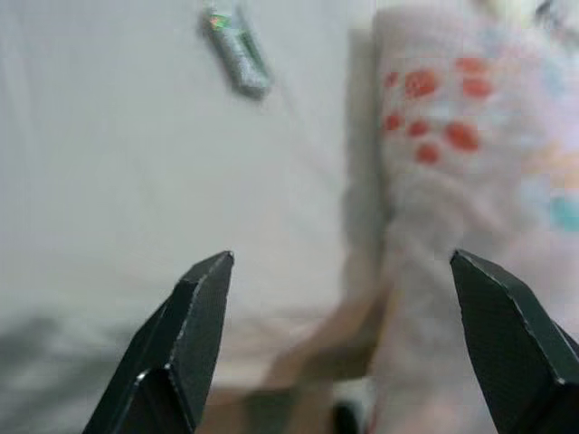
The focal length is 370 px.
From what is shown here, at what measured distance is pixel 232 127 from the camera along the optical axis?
0.255 meters

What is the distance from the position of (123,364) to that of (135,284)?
12.6cm

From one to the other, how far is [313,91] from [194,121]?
0.428ft

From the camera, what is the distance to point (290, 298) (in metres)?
0.227

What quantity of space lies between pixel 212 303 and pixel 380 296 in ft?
0.636

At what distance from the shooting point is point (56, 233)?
0.571 ft

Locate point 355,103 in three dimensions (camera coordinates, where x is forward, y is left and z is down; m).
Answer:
(0.353, -0.060, -0.107)

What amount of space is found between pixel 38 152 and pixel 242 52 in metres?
0.174

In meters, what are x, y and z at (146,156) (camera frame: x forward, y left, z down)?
(0.211, 0.085, -0.033)

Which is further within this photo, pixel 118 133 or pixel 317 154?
pixel 317 154

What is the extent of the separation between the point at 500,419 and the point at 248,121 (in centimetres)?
23.0

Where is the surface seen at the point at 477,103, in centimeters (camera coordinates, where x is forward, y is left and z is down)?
(31.0, -15.5, -9.4)

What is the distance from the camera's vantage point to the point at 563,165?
24.8cm

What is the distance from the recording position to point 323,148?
0.300 metres

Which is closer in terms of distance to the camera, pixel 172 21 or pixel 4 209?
pixel 4 209

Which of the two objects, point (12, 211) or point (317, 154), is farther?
point (317, 154)

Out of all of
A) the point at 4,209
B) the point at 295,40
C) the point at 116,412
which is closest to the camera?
the point at 116,412

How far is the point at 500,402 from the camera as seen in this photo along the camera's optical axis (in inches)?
3.23

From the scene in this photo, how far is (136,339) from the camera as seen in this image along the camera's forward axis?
2.93 inches

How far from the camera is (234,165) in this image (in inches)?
9.45

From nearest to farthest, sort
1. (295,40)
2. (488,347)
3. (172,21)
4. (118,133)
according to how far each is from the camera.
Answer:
(488,347)
(118,133)
(172,21)
(295,40)

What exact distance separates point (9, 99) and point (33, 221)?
67 millimetres

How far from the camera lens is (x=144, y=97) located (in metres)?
0.227
